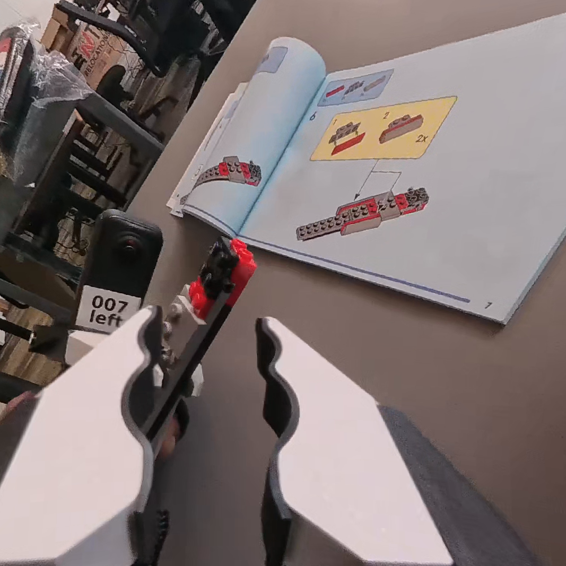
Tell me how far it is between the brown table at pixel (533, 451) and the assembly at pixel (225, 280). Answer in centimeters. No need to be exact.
11 centimeters

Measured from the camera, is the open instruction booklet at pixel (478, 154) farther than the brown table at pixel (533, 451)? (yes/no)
yes

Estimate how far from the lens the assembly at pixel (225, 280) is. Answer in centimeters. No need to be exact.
14 centimeters

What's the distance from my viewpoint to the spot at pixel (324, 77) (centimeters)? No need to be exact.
33 centimeters

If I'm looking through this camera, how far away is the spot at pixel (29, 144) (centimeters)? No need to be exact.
149 centimeters

